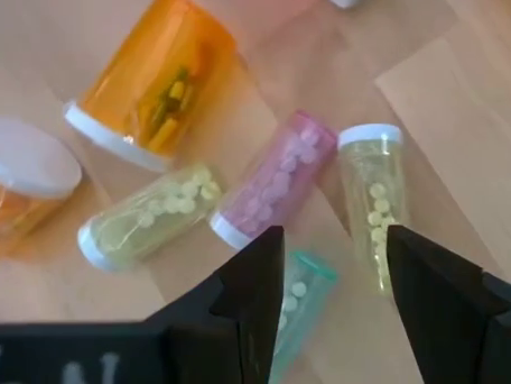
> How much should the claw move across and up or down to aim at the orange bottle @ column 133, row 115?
84mm left and 29mm up in the gripper's frame.
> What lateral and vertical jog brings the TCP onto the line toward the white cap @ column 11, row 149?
Slide 139mm left and 15mm up.
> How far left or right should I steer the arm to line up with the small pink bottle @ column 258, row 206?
33mm left or so.
